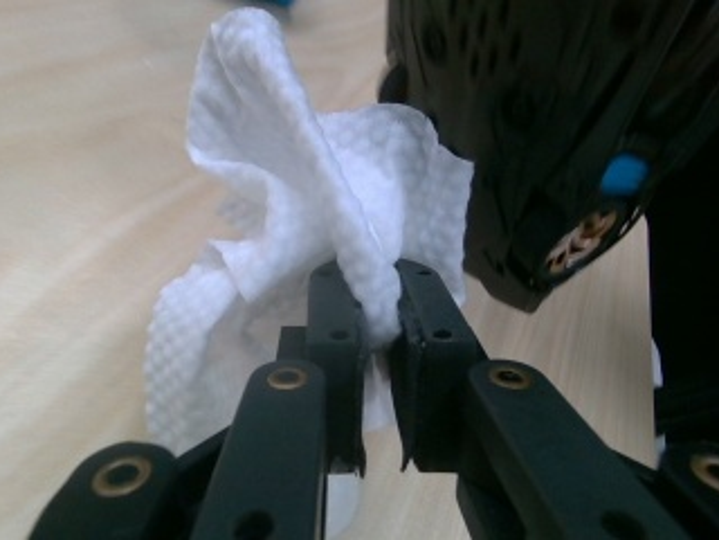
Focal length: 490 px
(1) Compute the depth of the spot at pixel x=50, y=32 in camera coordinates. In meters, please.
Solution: 0.164 meters.
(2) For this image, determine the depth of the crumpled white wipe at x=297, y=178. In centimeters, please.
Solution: 9.5 centimeters.
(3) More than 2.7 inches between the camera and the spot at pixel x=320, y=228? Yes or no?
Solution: Yes.
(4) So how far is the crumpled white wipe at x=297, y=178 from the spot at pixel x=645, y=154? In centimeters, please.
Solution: 6.2 centimeters.
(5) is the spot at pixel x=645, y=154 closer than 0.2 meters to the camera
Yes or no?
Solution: Yes.
